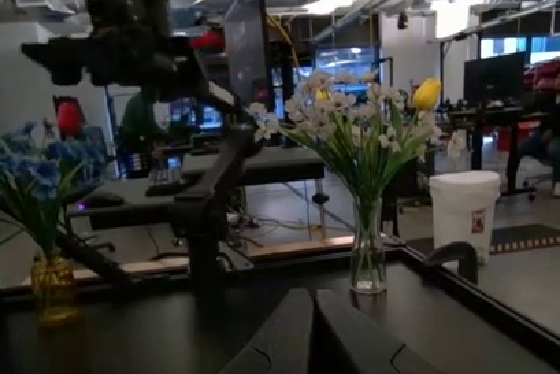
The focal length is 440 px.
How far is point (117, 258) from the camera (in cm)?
98.7
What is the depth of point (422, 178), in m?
4.864
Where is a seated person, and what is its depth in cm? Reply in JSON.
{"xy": [556, 113], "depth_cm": 440.1}
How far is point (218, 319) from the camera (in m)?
0.634
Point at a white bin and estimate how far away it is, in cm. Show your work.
Position in the image: (464, 208)
Edge pixels: (433, 217), (493, 217)
Apparent size = 493 - 433 = 60 px
Physical size: about 37.7 cm
Depth = focal length * physical size / apparent size = 440 * 37.7 / 60 = 276.5 cm
